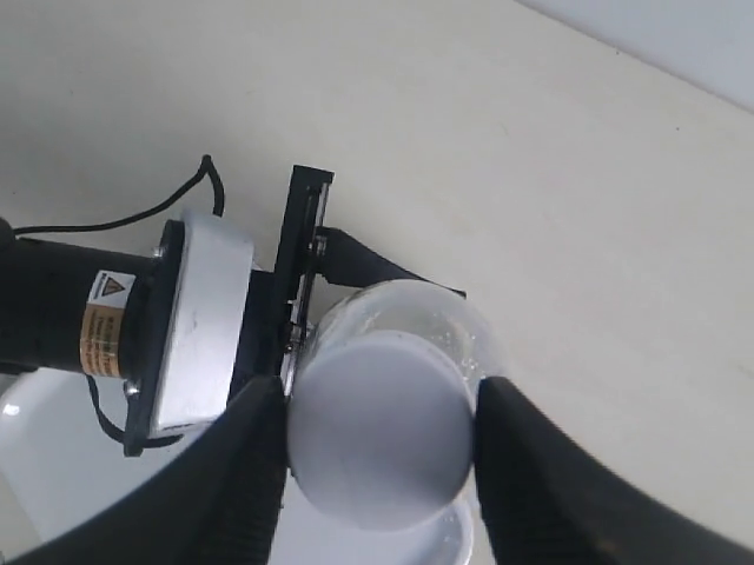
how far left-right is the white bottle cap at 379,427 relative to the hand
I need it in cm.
Looks like 0.1 cm left.

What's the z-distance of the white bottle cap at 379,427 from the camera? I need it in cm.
Around 10.1 cm.

